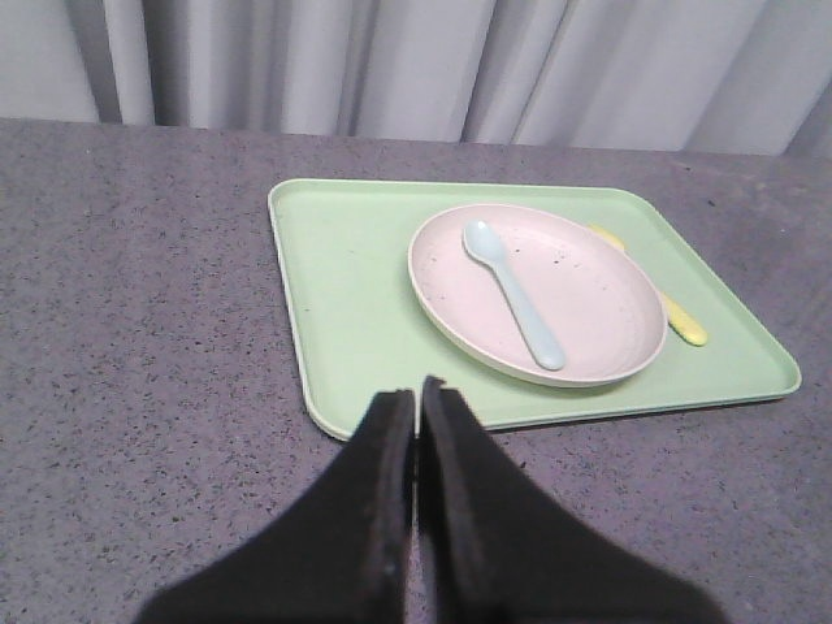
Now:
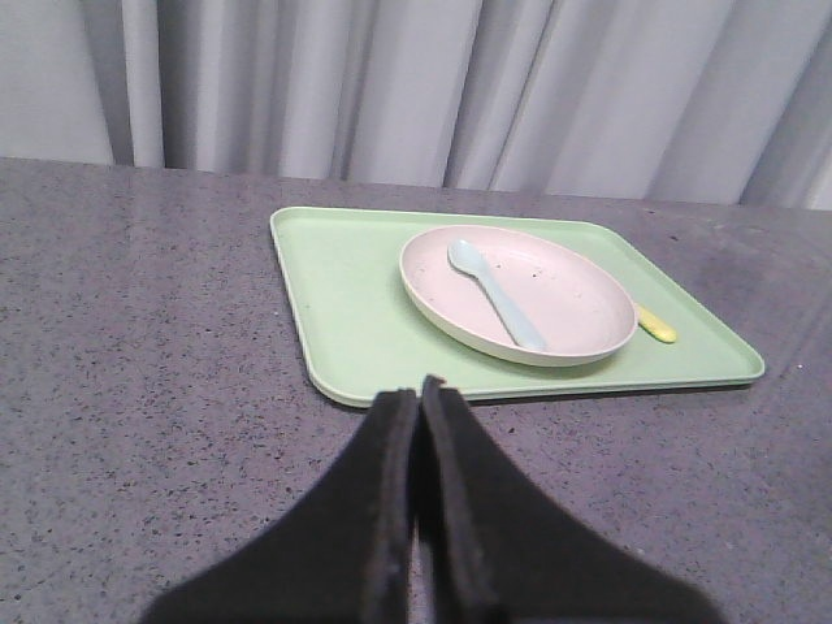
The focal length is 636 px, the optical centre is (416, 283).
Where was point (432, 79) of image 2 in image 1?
[452, 24]
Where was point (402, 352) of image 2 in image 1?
[408, 367]
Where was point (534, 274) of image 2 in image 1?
[556, 260]
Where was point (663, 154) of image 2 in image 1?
[707, 102]
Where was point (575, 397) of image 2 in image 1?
[593, 419]
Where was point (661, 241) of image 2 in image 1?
[696, 207]
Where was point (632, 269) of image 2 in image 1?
[663, 248]
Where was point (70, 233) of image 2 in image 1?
[49, 217]
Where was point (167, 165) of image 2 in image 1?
[157, 121]
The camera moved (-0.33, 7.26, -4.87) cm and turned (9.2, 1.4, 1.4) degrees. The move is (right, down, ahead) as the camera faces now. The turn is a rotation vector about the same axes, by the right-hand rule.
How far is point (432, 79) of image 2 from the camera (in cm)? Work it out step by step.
Match in image 1: (452, 24)
Lens distortion: small
With the camera's turn undone = (452, 24) rotated by (-9.2, -1.4, -1.4) degrees = (430, 136)
Shift in y = 136 − 79 = 57 px
Pixels from centre = 136 − 283 = -147 px
Depth = (focal length × move down − pixels from centre × move ahead) / shift = (636 × 7.26 − (-147) × (-4.87)) / 57 = (4617.36 − 715.89) / 57 = 3901.47 / 57 = 68.4 cm
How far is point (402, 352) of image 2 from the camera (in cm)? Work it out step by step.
Match in image 1: (408, 367)
Lens distortion: small
With the camera's turn undone = (408, 367) rotated by (-9.2, -1.4, -1.4) degrees = (395, 475)
Shift in y = 475 − 352 = 123 px
Pixels from centre = 475 − 283 = 192 px
Depth = (focal length × move down − pixels from centre × move ahead) / shift = (636 × 7.26 − 192 × (-4.87)) / 123 = (4617.36 − (-935.04)) / 123 = 5552.4 / 123 = 45.1 cm
